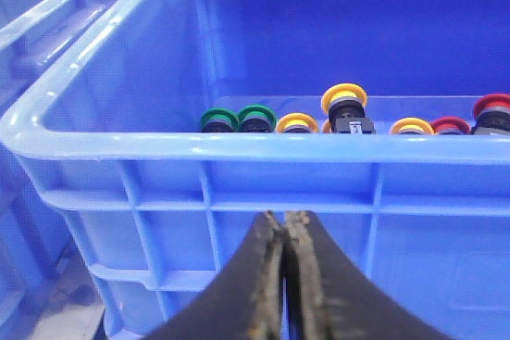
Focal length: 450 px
Input: Determine the axial distance between the fingertips and the green button seen at (217, 119).
Output: 28.9cm.
Input: Is the green button seen at (217, 119) left or right of the gripper, and by how much?
Output: 5.2cm left.
